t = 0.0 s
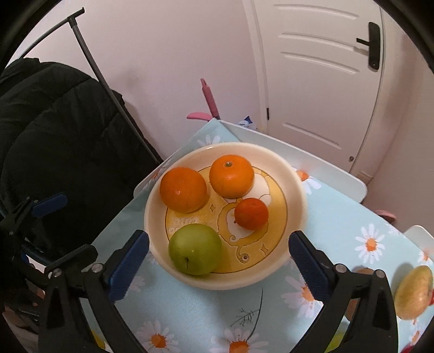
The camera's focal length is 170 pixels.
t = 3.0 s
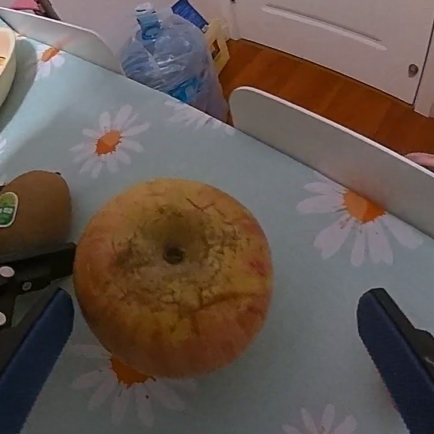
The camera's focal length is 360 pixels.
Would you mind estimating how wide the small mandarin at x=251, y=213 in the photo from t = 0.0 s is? I'd estimate 3.8 centimeters.
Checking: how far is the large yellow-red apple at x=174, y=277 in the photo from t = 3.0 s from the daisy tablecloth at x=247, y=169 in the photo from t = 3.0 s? 9.3 centimeters
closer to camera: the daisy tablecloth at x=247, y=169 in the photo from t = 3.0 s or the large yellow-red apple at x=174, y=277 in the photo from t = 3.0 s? The large yellow-red apple sits closer.
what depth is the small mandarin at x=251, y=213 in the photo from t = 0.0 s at That's 17.3 centimeters.
